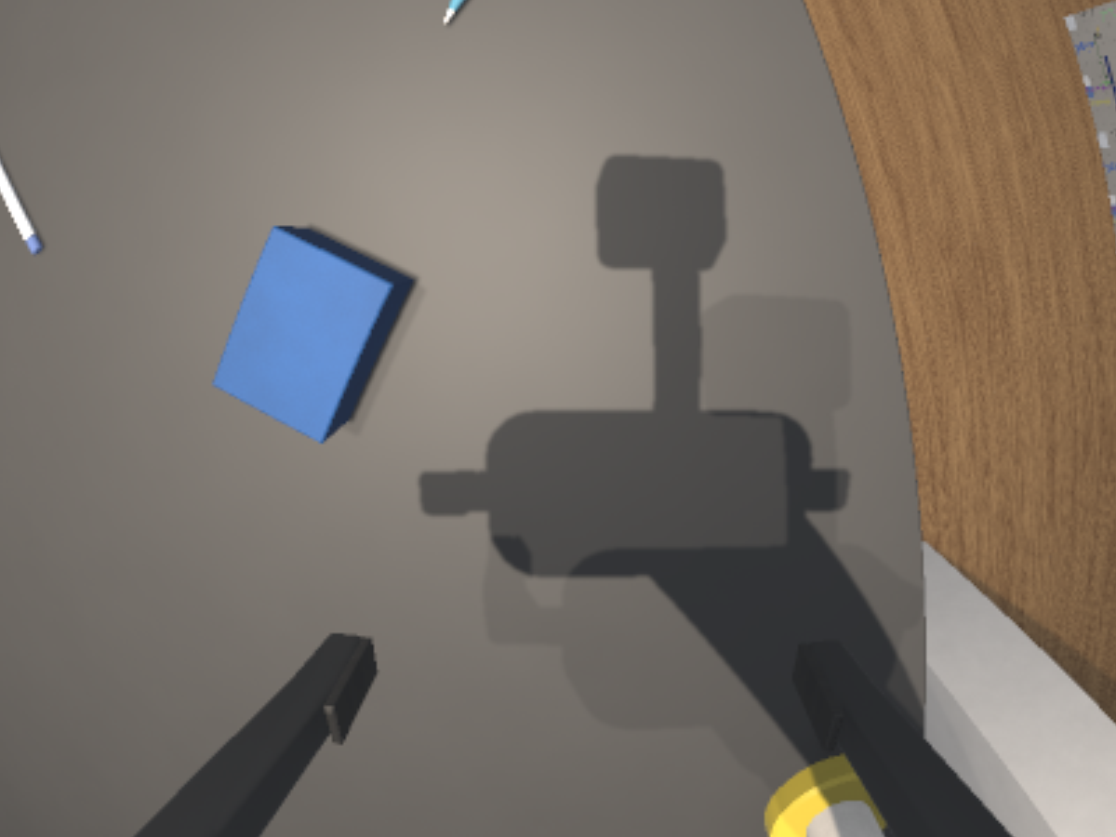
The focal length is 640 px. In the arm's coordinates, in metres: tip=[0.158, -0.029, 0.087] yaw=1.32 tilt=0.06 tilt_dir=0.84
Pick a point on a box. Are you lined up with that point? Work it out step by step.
Box: at (311, 330)
Where the gripper would land: (569, 463)
Offset right in the image: about -0.096 m
Offset up in the image: about 0.065 m
Image right, in the arm's axes = (cos(yaw), sin(yaw)) = (cos(1.32), sin(1.32)) = (0.248, 0.969)
Image up, in the arm's axes = (-sin(yaw), cos(yaw)) = (-0.969, 0.248)
Move = offset right * image right + offset up * image up = -0.096 * (0.248, 0.969) + 0.065 * (-0.969, 0.248) = (-0.087, -0.077) m
Goal = tip + move = (0.158, -0.029) + (-0.087, -0.077) = (0.071, -0.106) m
Distance to move = sqrt((-0.087)^2 + (-0.077)^2) = 0.116 m
Lined up (within 0.02 m)? 0.116 >= 0.02, so no
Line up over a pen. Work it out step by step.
Pen: at (9, 193)
Where the gripper would land: (569, 463)
Offset right in the image: about -0.285 m
Offset up in the image: about 0.149 m
Image right, in the arm's axes = (cos(yaw), sin(yaw)) = (cos(1.32), sin(1.32)) = (0.248, 0.969)
Image up, in the arm's axes = (-sin(yaw), cos(yaw)) = (-0.969, 0.248)
Move = offset right * image right + offset up * image up = -0.285 * (0.248, 0.969) + 0.149 * (-0.969, 0.248) = (-0.215, -0.239) m
Goal = tip + move = (0.158, -0.029) + (-0.215, -0.239) = (-0.057, -0.268) m
Distance to move = sqrt((-0.215)^2 + (-0.239)^2) = 0.321 m
Lined up already (within 0.02 m)? 0.321 >= 0.02, so no
